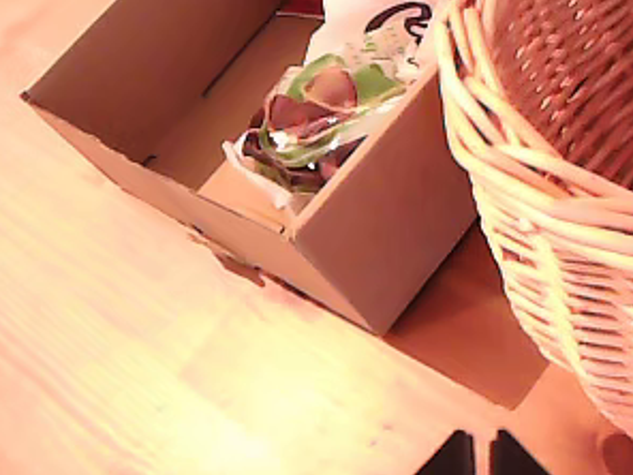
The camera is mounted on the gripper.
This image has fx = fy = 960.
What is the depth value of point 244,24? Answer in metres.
About 0.503 metres.
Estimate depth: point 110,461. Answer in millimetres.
Depth: 394 millimetres.
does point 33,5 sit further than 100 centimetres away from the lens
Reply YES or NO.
NO
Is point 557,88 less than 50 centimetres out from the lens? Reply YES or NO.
YES
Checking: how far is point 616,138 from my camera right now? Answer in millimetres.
316 millimetres, roughly.
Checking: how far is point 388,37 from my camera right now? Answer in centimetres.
About 38.4 centimetres.
